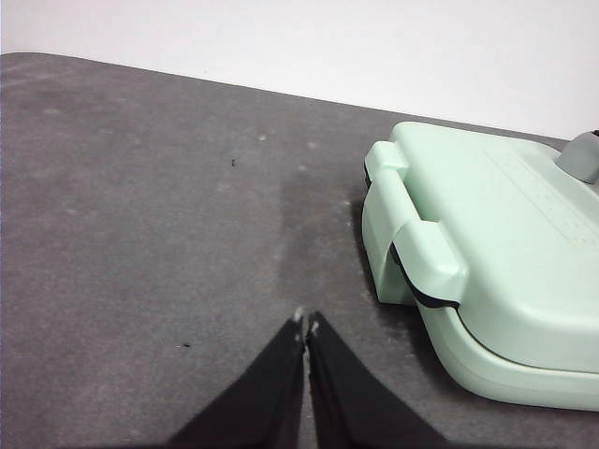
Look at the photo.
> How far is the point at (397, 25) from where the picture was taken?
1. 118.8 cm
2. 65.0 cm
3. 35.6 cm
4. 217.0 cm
2
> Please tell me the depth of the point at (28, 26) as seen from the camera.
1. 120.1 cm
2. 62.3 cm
2
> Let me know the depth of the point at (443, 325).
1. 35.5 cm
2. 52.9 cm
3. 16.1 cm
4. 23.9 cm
4
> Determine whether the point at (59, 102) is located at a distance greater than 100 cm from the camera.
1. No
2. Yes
1
